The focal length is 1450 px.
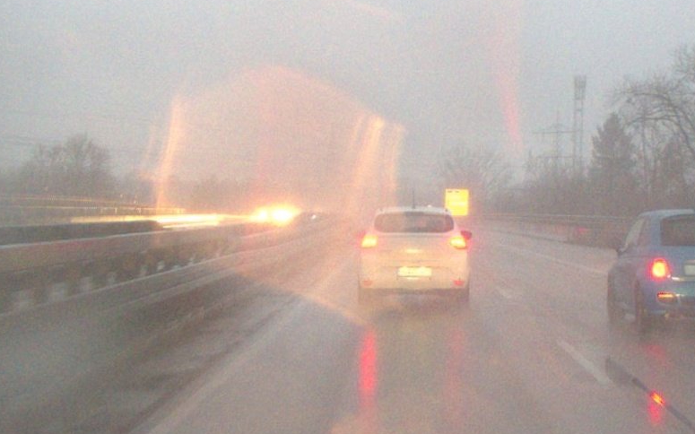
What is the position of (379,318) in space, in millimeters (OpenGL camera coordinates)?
(473, -1402, -20932)

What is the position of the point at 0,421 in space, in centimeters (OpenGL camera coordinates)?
(-226, -128, -971)

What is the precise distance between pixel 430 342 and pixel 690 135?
5.88m

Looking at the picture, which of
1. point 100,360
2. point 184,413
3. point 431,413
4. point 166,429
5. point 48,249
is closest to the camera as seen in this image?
point 166,429

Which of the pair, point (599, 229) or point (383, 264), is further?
point (383, 264)

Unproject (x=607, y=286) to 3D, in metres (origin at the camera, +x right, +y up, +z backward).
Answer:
(3.02, -0.77, -16.61)

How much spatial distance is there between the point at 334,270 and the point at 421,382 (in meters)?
1.98

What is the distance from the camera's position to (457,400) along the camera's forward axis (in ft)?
68.2

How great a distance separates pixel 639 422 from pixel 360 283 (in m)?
5.68

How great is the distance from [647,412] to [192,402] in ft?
22.8

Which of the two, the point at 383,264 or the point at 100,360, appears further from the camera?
the point at 383,264

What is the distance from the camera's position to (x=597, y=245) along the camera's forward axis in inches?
655

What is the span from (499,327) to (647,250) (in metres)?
4.50

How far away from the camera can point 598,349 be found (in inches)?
645

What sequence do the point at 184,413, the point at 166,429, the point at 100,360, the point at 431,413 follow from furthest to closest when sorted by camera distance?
the point at 431,413, the point at 100,360, the point at 184,413, the point at 166,429

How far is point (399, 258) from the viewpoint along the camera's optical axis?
2092 centimetres

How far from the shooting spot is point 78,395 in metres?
11.4

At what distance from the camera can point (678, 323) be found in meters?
16.4

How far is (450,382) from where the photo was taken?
2085 centimetres

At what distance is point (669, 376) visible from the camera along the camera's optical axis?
53.7 feet

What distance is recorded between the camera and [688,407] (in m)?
16.4

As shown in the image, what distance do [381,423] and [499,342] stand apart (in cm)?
202

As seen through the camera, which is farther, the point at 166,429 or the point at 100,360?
the point at 100,360
